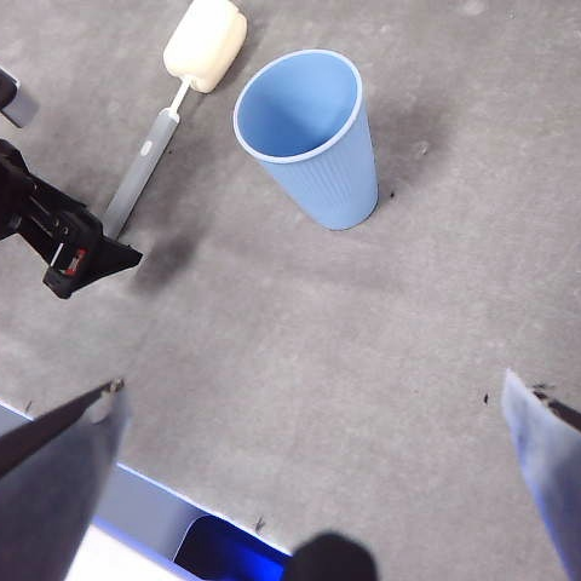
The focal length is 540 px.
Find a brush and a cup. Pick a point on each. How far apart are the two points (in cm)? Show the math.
Brush: pixel (150, 150), depth ≈ 48.8 cm
Cup: pixel (312, 133), depth ≈ 40.3 cm
Gap in the image plane ≈ 14.6 cm
Depth gap = 48.8 − 40.3 = 8.5 cm
Distance = √(gap in the image plane² + depth gap²) = √(14.6² + 8.5²) = 16.9 cm
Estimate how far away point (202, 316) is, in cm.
42.1
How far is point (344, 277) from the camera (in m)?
0.396
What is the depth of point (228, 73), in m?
0.510
